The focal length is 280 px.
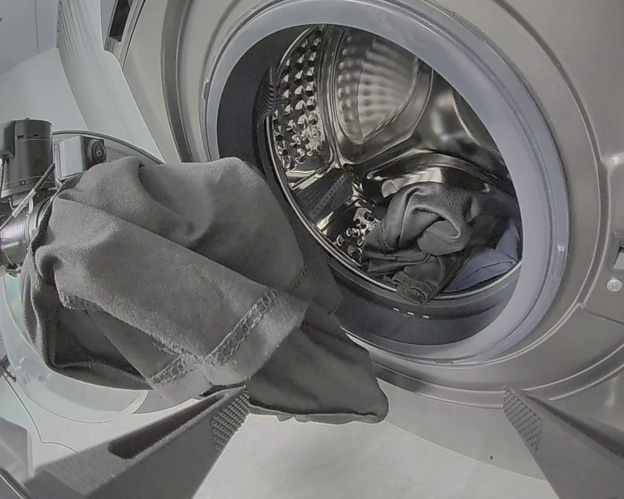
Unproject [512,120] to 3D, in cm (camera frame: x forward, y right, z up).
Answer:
(8.9, 8.0, 5.5)

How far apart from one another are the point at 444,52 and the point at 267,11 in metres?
0.11

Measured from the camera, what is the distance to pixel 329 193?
1.605 feet

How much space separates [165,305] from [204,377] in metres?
0.04

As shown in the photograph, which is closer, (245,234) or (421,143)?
(245,234)

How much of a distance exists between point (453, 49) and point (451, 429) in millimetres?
441

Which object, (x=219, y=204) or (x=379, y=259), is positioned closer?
(x=219, y=204)

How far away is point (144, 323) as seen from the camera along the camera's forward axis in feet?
0.36

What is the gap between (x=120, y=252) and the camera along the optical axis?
0.11 metres

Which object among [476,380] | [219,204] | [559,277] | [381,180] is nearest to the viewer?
[559,277]

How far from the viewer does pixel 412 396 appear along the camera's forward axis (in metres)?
0.32

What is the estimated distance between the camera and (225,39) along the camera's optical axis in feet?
0.55

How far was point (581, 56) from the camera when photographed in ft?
0.18

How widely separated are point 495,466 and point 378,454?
21.6 centimetres

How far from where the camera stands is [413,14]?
0.293 ft

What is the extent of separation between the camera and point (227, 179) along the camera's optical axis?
0.17m

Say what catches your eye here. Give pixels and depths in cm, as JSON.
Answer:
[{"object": "held garment", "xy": [176, 281], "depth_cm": 12.0}, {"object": "drum clothes", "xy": [432, 227], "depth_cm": 30.4}]

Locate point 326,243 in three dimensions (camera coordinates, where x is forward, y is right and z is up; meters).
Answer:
(0.395, 0.021, 0.009)
